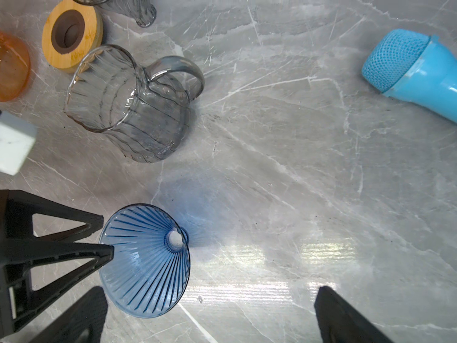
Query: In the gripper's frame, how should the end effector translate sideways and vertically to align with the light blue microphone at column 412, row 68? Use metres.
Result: The sideways and vertical offset from the gripper's axis to the light blue microphone at column 412, row 68 is 0.166 metres right and 0.086 metres up.
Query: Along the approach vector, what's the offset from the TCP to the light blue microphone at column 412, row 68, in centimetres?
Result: To be level with the light blue microphone at column 412, row 68, the gripper must still advance 12.6 centimetres.
